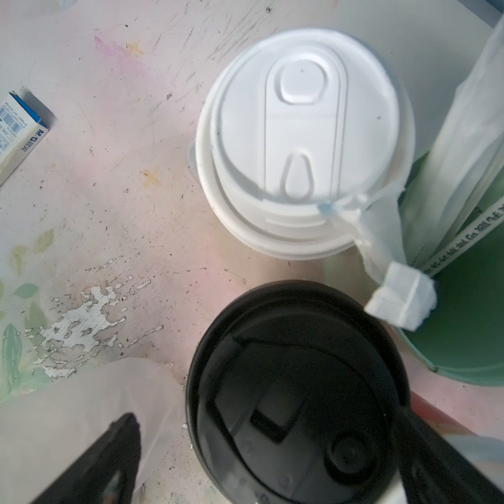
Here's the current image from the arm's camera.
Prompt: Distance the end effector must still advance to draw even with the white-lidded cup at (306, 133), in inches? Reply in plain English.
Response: Along the tool axis, the white-lidded cup at (306, 133) sits beyond the tool tip by 2.0 in.

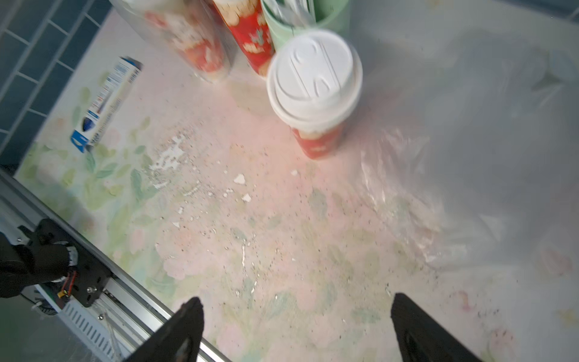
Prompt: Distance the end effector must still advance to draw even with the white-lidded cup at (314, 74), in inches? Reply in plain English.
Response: Along the tool axis, the white-lidded cup at (314, 74) sits beyond the tool tip by 5.7 in.

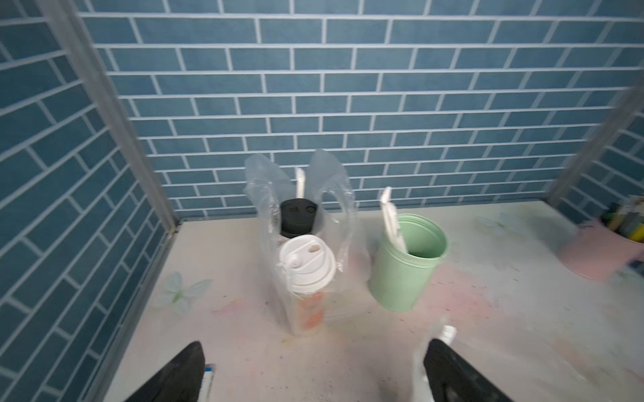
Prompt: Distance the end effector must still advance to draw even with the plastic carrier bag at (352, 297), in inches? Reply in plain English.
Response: Along the tool axis, the plastic carrier bag at (352, 297) sits beyond the tool tip by 11.2 in.

